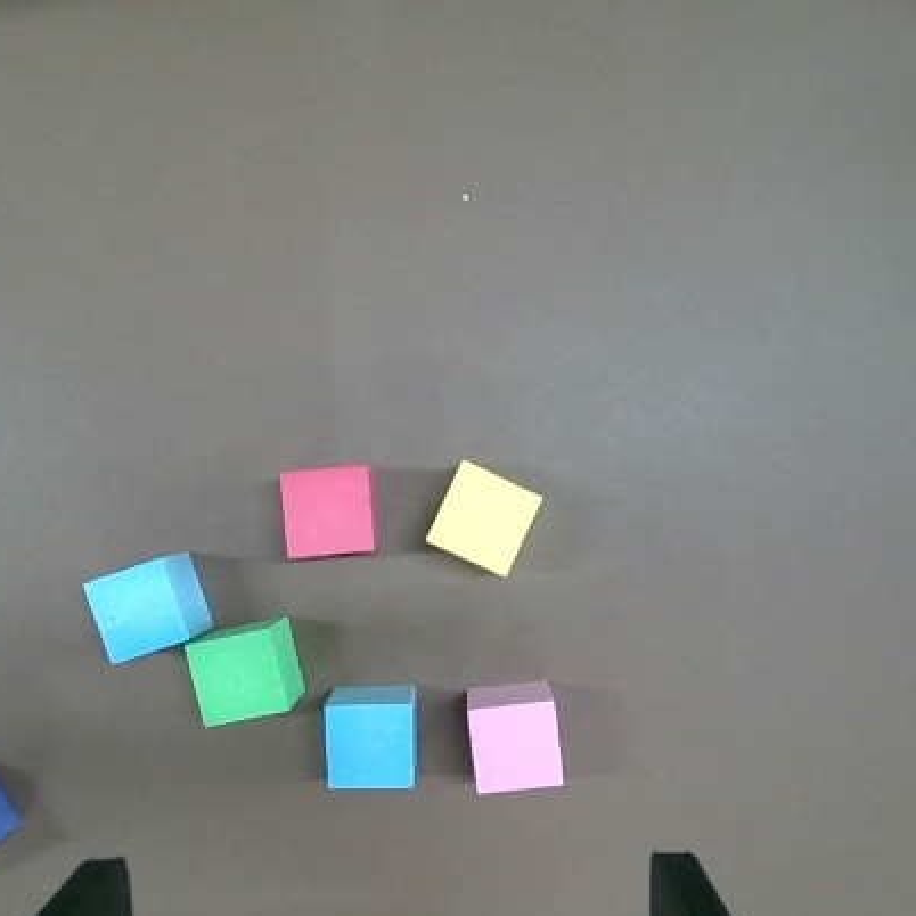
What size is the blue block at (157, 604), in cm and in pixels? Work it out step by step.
Physical size: about 7.6 cm
Edges: (96, 625), (202, 590)
Size in pixels = sqrt((202 - 96)^2 + (625 - 590)^2) = 112 px
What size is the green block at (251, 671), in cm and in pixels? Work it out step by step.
Physical size: about 7.2 cm
Edges: (194, 684), (297, 661)
Size in pixels = sqrt((297 - 194)^2 + (684 - 661)^2) = 106 px
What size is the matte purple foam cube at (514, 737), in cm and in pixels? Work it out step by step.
Physical size: about 7.2 cm
Edges: (509, 687), (520, 788)
Size in pixels = sqrt((520 - 509)^2 + (788 - 687)^2) = 102 px
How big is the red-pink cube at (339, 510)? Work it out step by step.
Physical size: about 6.1 cm
Edges: (283, 516), (371, 508)
Size in pixels = sqrt((371 - 283)^2 + (516 - 508)^2) = 88 px
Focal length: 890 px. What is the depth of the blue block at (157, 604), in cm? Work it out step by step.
Distance = focal length * physical size / size in pixels = 890 * 7.6 / 112 = 60.4 cm
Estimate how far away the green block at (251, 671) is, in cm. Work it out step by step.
Distance = focal length * physical size / size in pixels = 890 * 7.2 / 106 = 60.5 cm
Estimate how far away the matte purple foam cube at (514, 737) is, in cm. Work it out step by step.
Distance = focal length * physical size / size in pixels = 890 * 7.2 / 102 = 62.8 cm
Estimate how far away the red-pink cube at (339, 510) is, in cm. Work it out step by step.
Distance = focal length * physical size / size in pixels = 890 * 6.1 / 88 = 61.7 cm
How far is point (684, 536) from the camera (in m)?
0.650
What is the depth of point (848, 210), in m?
0.626
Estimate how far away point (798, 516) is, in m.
0.645
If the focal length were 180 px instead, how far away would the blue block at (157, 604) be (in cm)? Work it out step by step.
Distance = focal length * physical size / size in pixels = 180 * 7.6 / 112 = 12.2 cm
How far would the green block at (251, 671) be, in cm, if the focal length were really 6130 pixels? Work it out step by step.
Distance = focal length * physical size / size in pixels = 6130 * 7.2 / 106 = 416.4 cm
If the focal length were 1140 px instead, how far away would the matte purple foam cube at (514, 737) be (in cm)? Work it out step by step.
Distance = focal length * physical size / size in pixels = 1140 * 7.2 / 102 = 80.5 cm
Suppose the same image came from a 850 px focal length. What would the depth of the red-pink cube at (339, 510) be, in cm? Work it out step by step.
Distance = focal length * physical size / size in pixels = 850 * 6.1 / 88 = 58.9 cm
